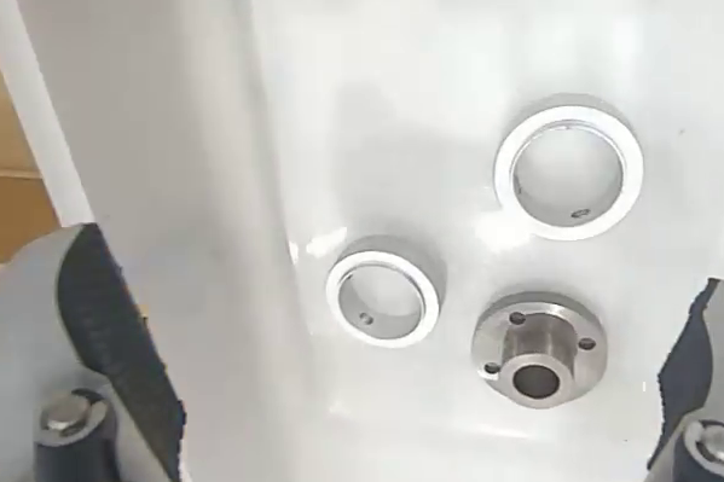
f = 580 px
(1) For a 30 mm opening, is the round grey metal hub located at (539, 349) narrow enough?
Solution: No
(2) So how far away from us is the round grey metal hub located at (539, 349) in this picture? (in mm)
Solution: 226 mm
